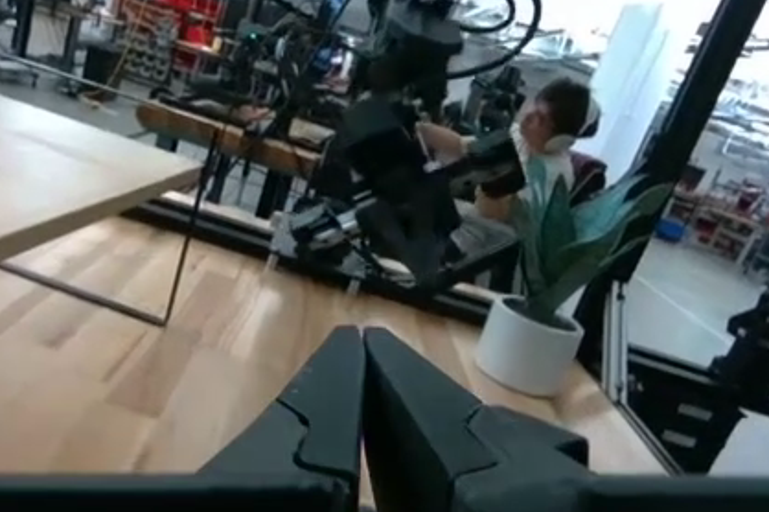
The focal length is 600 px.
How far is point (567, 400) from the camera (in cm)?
64.3
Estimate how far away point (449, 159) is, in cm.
46.1
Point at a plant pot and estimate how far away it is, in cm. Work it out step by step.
Pixel: (527, 350)
Endpoints: (483, 330), (572, 366)
Apparent size = √((572 - 483)² + (366 - 330)²) = 96 px
Actual size ≈ 9.6 cm
Distance from the camera = focal length · actual size / apparent size = 600 · 9.6 / 96 = 60.0 cm
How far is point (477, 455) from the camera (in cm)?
6.2
